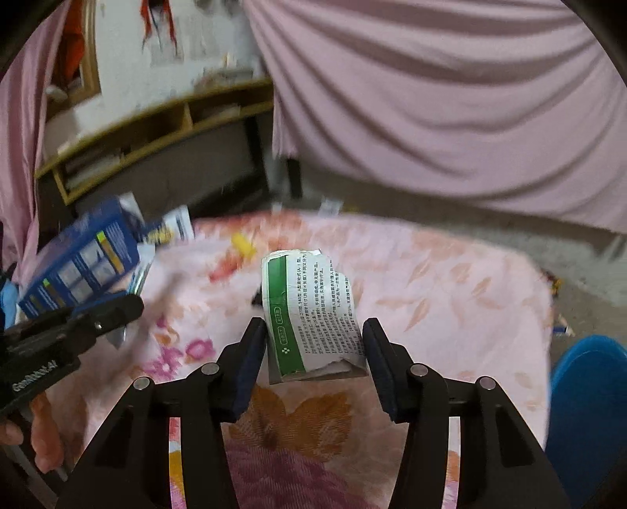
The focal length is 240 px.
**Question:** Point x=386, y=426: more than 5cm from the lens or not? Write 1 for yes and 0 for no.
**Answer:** 1

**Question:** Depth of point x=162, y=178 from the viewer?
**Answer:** 96.6cm

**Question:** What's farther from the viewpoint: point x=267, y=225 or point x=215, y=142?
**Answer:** Point x=215, y=142

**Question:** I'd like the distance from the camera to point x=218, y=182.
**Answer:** 125.5cm

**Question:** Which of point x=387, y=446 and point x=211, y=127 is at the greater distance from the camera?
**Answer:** Point x=211, y=127

